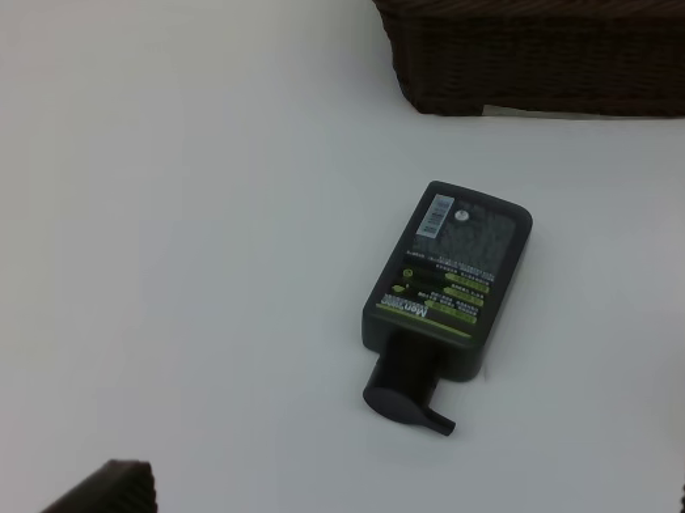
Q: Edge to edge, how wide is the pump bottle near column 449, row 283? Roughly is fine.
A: Close to 6cm.
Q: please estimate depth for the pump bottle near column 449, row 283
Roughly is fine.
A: Approximately 41cm.
